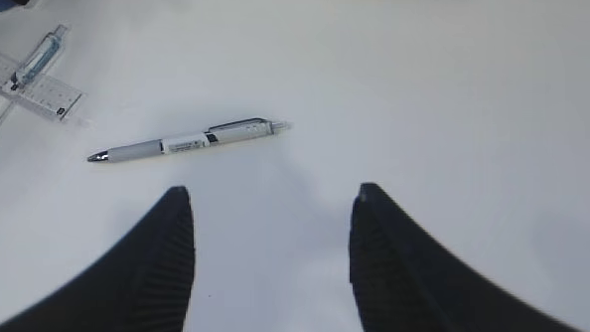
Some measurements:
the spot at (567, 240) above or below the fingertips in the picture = below
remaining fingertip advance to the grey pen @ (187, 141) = 220 mm
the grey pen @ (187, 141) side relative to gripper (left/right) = left
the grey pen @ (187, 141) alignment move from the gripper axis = left by 58 mm, down by 109 mm
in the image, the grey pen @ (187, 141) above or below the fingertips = above
